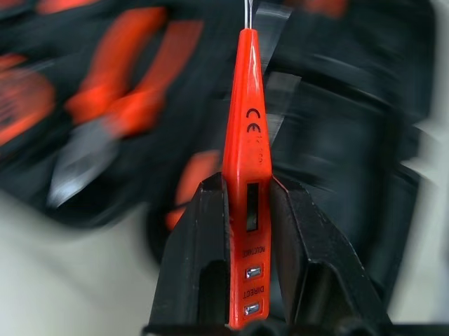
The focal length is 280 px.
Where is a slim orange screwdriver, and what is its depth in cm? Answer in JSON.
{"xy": [247, 160], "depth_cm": 9.1}
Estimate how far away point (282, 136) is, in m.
0.170
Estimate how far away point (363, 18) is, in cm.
20.0
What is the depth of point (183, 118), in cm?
15.9
